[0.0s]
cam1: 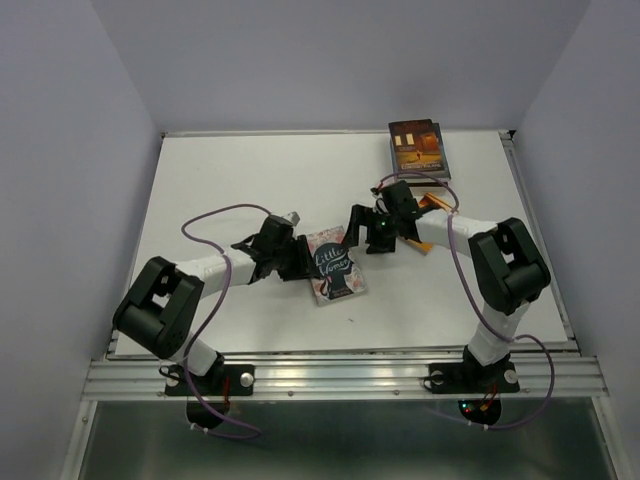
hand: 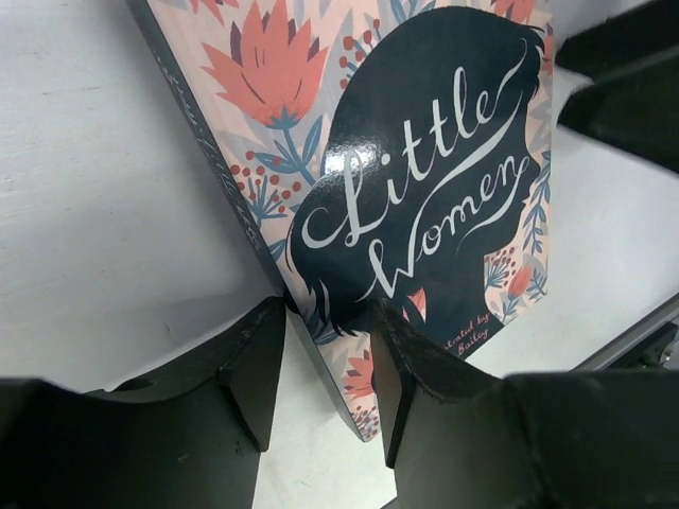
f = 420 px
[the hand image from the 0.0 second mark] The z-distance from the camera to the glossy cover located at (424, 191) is 0.148 m.
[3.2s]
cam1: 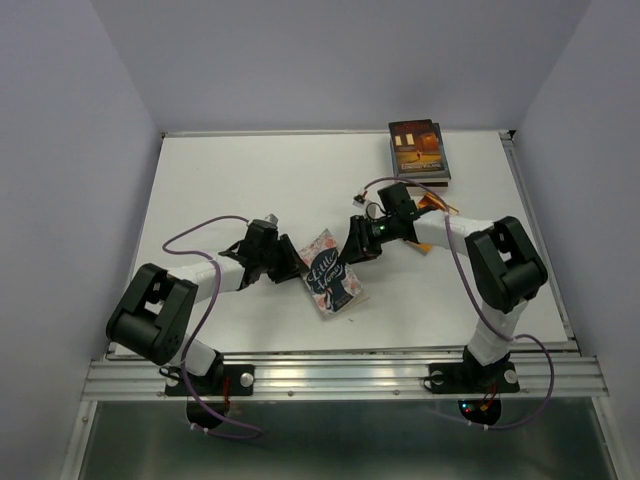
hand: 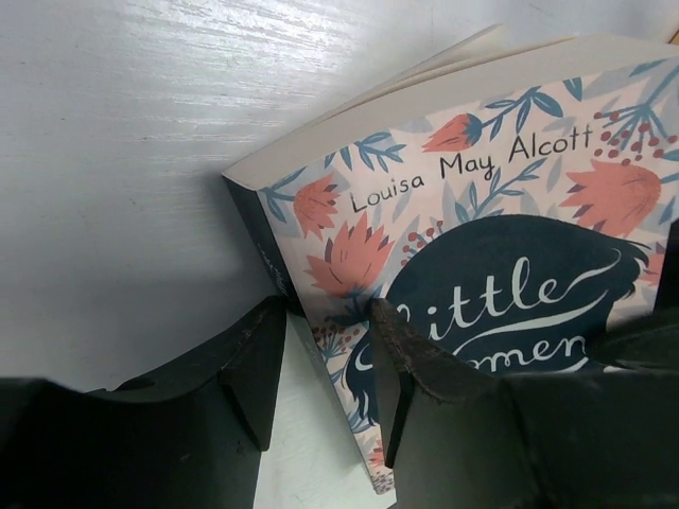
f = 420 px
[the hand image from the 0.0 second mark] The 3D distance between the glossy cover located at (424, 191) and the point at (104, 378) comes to 0.123 m.
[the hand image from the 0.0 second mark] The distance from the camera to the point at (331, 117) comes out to 0.117 m.
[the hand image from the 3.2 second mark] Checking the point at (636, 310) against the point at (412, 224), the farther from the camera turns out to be the point at (636, 310).
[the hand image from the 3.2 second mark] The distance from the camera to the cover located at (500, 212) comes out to 0.146 m.
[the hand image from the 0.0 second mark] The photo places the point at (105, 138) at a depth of 0.106 m.
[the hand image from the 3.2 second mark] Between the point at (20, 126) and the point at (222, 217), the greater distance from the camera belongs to the point at (222, 217).
